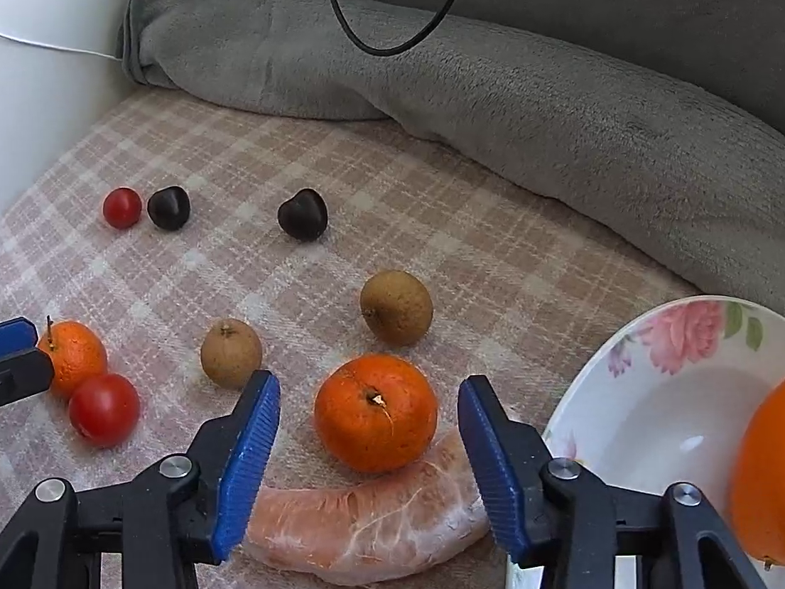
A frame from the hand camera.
Is the large orange at 375,412 wider than 6 cm across?
A. No
B. Yes
A. No
Going by the photo, to move the tomato at 103,406 to where the white floral plate at 659,408 is, would you go right or left?
A. right
B. left
A. right
Which side of the large orange at 375,412 is the white floral plate at 659,408 on in the image, left or right?
A. right
B. left
A. right
